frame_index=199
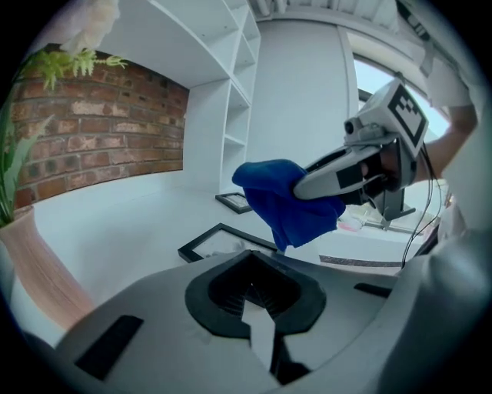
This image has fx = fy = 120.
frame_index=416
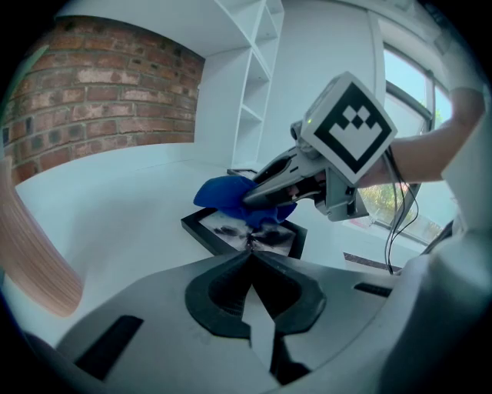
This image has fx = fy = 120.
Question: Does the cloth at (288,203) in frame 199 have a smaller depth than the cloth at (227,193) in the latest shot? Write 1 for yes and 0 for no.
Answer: 1

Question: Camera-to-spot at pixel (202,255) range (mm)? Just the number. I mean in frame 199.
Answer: 163

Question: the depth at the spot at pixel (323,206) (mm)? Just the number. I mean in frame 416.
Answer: 135

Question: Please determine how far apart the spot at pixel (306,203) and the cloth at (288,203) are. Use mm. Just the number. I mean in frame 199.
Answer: 20

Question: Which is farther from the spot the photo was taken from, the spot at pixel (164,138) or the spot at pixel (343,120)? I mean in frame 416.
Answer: spot at pixel (164,138)

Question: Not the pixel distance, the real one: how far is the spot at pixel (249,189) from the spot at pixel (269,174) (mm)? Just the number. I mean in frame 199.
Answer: 33

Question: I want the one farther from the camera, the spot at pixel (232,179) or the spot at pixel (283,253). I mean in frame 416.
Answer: spot at pixel (232,179)

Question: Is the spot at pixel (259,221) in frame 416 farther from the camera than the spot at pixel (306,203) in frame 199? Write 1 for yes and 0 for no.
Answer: 1

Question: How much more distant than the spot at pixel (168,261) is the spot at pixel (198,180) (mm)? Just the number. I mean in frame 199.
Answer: 376

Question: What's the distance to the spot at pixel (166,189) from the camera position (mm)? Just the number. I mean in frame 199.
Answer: 468

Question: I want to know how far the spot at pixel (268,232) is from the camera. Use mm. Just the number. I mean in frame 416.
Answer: 158

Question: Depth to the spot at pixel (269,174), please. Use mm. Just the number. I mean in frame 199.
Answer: 116

